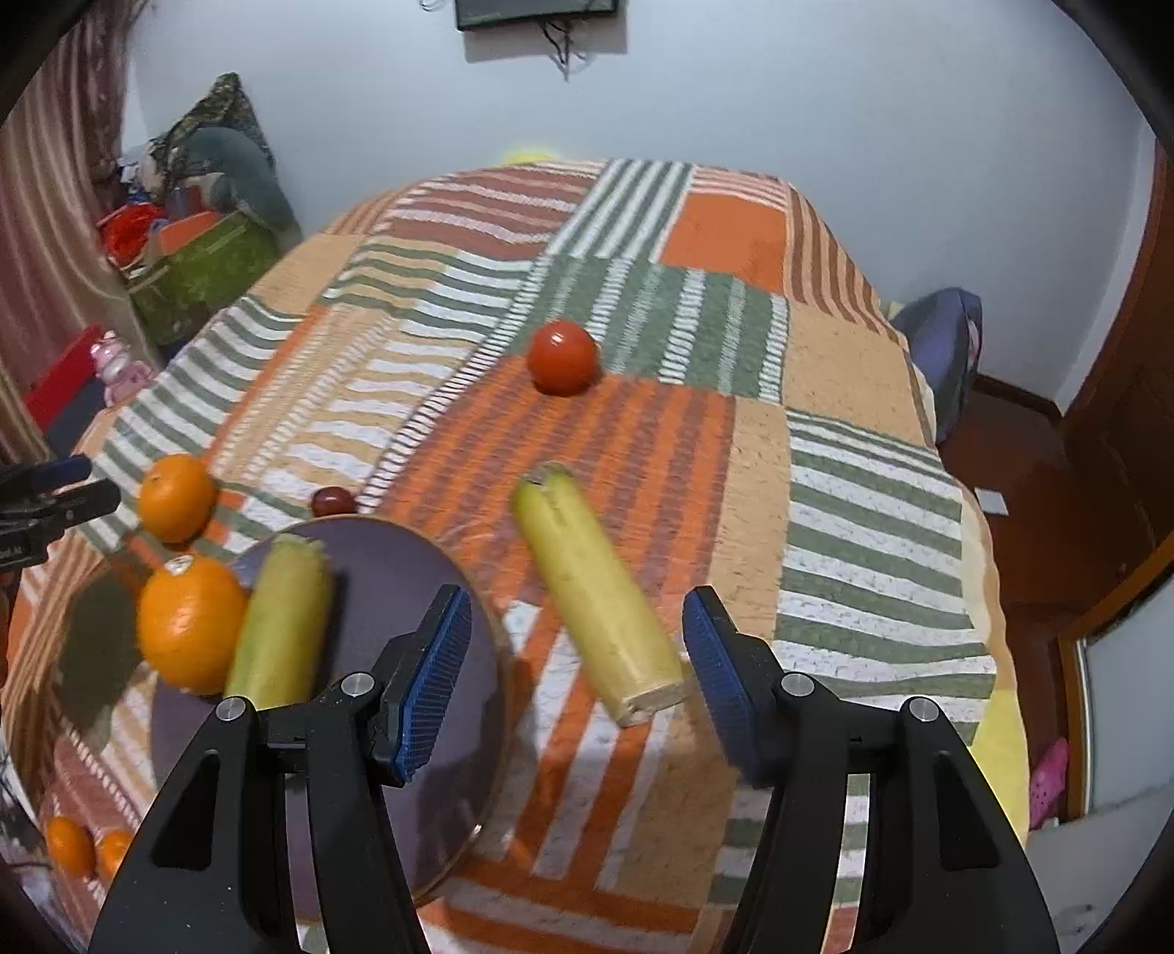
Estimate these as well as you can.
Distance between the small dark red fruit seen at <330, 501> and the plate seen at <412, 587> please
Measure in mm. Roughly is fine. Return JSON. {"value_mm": 77}
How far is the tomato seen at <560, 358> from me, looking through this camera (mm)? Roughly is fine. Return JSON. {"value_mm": 280}
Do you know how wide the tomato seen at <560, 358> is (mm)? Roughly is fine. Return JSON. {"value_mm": 47}
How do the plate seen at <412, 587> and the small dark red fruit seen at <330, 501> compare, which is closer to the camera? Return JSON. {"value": "plate"}
